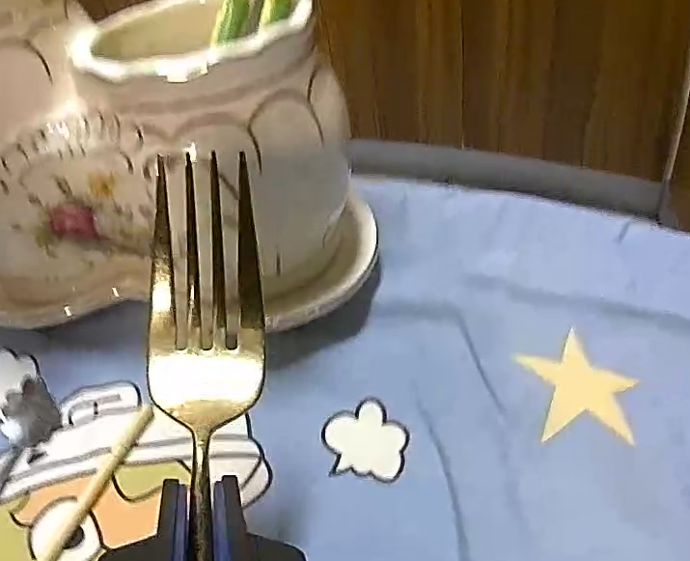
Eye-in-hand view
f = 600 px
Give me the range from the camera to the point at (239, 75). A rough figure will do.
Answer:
0.16 m
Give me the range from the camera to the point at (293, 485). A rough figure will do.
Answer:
0.19 m
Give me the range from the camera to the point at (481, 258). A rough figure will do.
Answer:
0.26 m
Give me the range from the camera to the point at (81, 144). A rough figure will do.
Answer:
0.17 m
